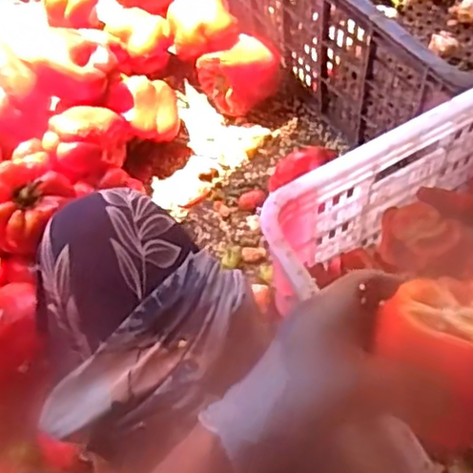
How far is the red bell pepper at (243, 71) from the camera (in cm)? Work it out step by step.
Endpoints: (208, 100), (278, 54)
Physical size ~ 12.5 cm
Size in the image = sqrt((278 - 208)**2 + (100 - 54)**2) = 84 px
Focal length ~ 650 px
Distance = focal length * physical size / size in the image = 650 * 12.5 / 84 = 96.7 cm
